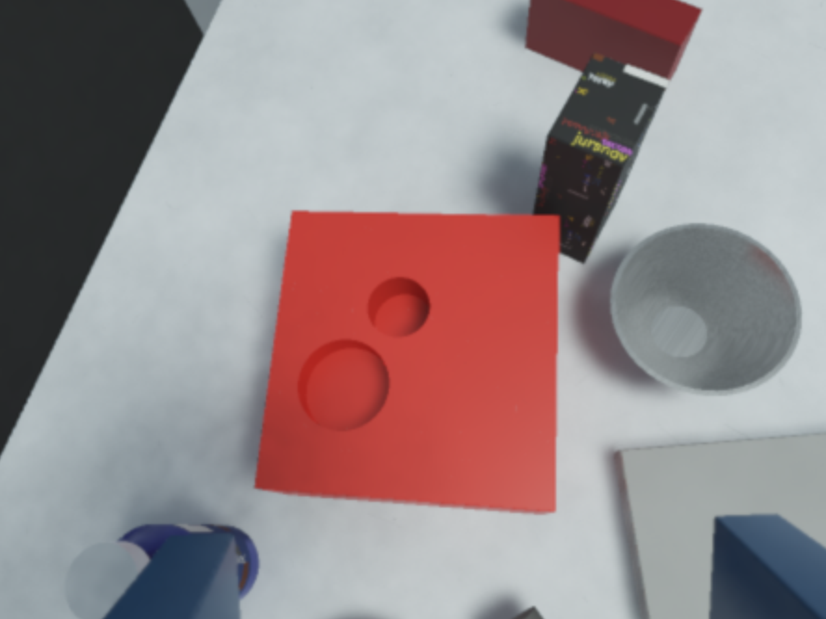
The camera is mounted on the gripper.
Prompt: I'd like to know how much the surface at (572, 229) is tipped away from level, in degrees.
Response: 90°

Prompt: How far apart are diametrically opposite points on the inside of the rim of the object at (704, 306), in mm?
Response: 89 mm

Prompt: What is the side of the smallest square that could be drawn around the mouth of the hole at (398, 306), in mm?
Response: 33 mm

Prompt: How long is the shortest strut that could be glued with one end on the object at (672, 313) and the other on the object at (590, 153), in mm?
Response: 20 mm

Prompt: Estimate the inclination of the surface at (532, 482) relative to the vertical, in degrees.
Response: 90°

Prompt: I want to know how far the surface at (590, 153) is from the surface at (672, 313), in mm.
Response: 138 mm

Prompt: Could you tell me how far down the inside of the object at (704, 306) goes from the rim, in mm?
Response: 47 mm

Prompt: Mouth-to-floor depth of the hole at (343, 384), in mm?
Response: 19 mm

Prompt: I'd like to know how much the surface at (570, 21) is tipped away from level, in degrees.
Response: 90°

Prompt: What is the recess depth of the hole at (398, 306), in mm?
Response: 28 mm

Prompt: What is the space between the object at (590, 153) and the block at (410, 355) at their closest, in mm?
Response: 9 mm

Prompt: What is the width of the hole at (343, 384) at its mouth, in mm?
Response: 47 mm

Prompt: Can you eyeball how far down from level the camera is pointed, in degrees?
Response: 71°

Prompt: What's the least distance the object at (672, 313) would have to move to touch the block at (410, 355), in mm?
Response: 29 mm

